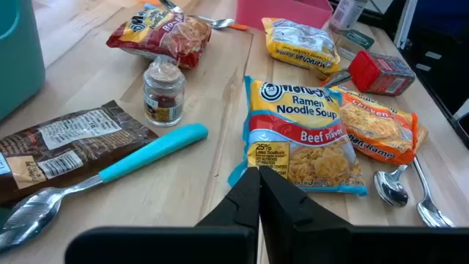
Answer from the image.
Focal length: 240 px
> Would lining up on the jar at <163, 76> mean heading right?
no
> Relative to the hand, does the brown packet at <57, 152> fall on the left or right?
left
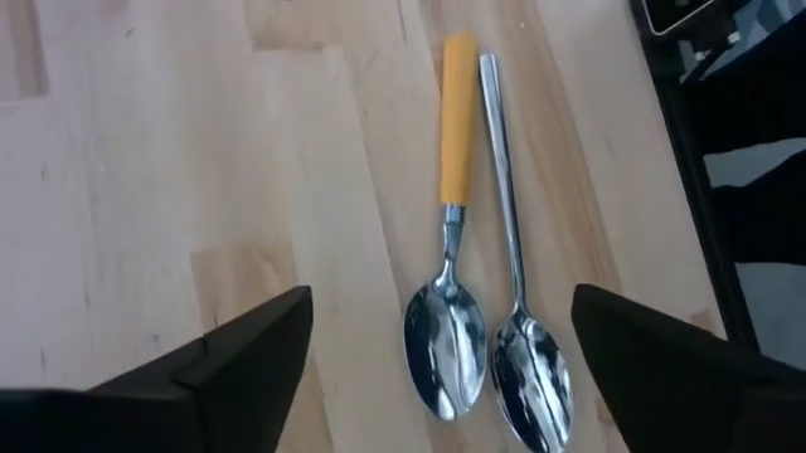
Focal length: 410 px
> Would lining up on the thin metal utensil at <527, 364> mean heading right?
yes
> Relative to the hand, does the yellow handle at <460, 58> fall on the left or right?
right
